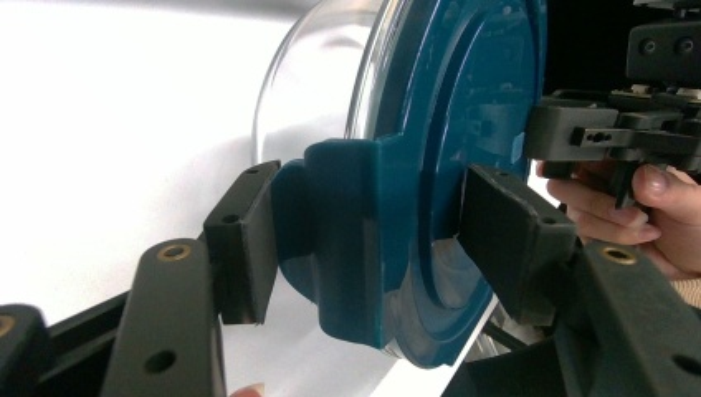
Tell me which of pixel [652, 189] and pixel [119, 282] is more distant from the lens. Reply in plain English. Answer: From the camera's viewpoint, the farther of pixel [652, 189] and pixel [119, 282] is pixel [652, 189].
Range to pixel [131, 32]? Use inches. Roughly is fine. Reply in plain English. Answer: Pixel [131, 32] is at a depth of 6 inches.
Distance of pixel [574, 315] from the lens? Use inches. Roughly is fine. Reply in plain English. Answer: Seen from the camera, pixel [574, 315] lies at a depth of 3 inches.
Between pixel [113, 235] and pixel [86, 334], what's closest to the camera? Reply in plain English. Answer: Comparing pixel [113, 235] and pixel [86, 334], the smaller distance from the camera belongs to pixel [86, 334].
